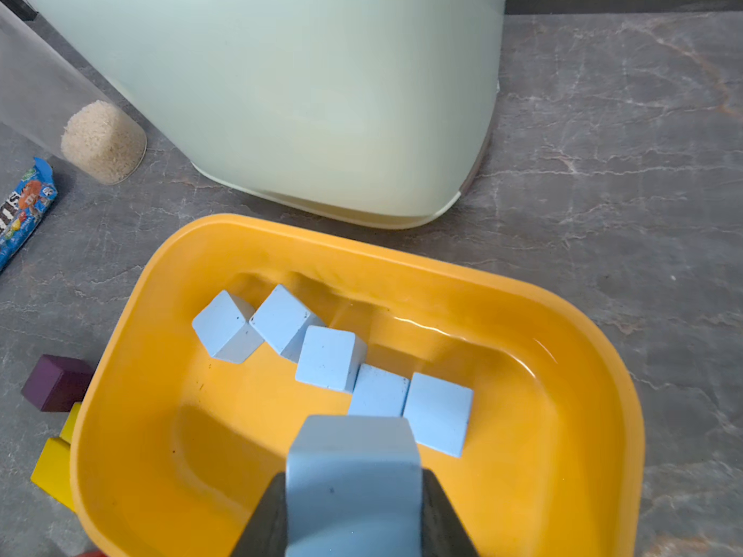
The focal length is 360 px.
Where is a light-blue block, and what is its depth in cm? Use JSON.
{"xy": [352, 458], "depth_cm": 7.9}
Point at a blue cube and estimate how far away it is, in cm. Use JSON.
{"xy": [381, 389], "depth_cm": 19.5}
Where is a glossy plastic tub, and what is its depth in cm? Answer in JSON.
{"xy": [188, 425], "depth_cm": 23.9}
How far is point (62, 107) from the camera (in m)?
0.276
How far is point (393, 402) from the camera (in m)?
0.192
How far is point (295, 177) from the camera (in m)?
0.209
